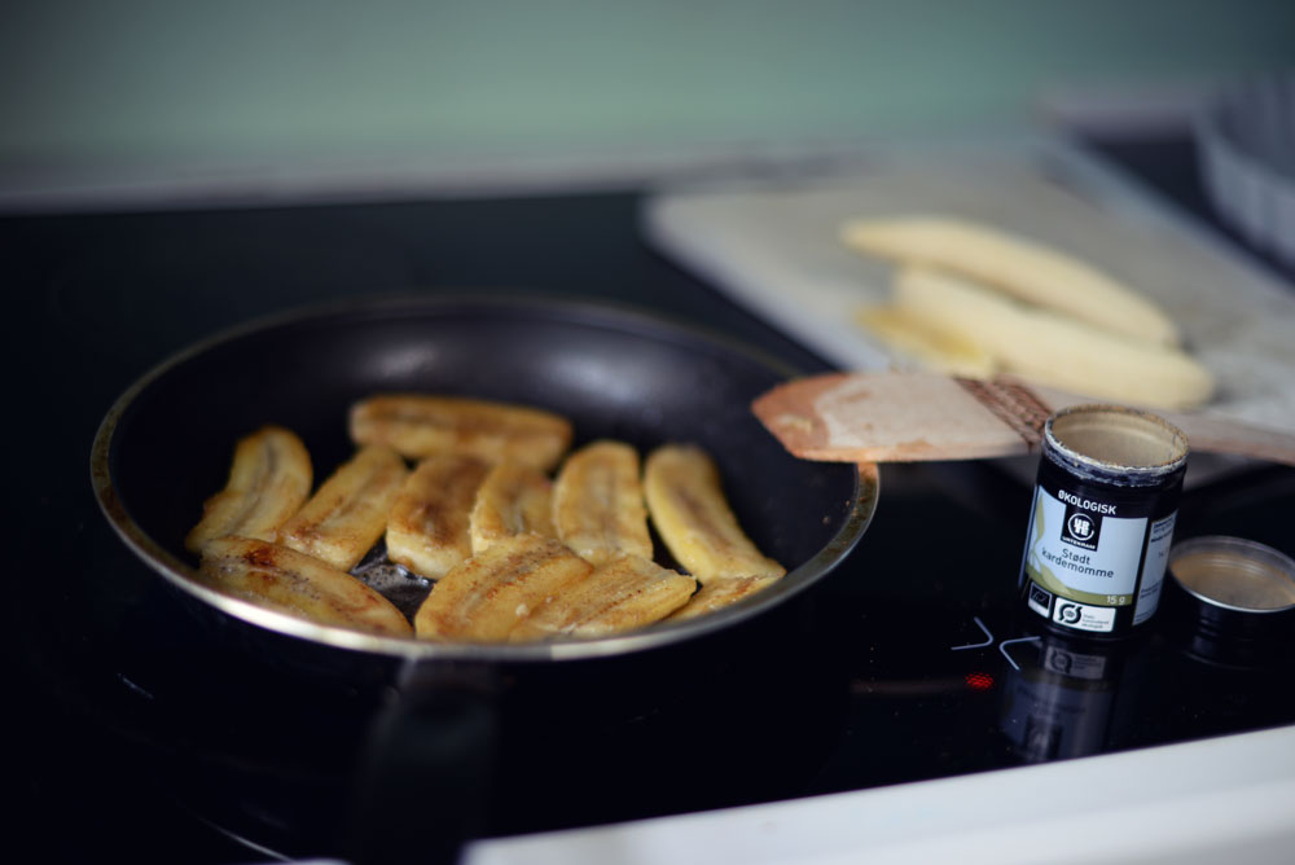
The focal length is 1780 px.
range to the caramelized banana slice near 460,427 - 0.665 m
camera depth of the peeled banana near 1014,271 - 0.744 m
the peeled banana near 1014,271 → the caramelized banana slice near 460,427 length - 0.245 m
